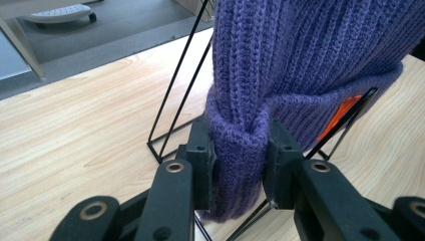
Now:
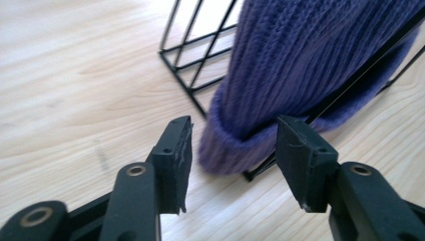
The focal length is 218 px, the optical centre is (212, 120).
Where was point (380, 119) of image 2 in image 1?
hidden
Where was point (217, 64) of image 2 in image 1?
hidden
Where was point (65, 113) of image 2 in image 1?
[74, 204]
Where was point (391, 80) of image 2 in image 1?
[328, 155]
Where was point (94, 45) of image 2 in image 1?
[96, 138]
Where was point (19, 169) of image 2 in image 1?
out of view
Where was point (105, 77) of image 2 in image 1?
[105, 168]
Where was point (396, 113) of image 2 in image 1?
hidden
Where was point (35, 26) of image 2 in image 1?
[48, 123]
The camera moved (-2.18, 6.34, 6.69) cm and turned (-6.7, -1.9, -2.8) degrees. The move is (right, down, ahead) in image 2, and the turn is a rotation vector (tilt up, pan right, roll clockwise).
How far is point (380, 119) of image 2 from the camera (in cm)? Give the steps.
Match in image 1: hidden, so can't triangulate
Depth ≈ 20.5 cm
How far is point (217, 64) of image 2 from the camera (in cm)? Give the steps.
Match in image 1: hidden, so can't triangulate
Depth ≈ 23.1 cm
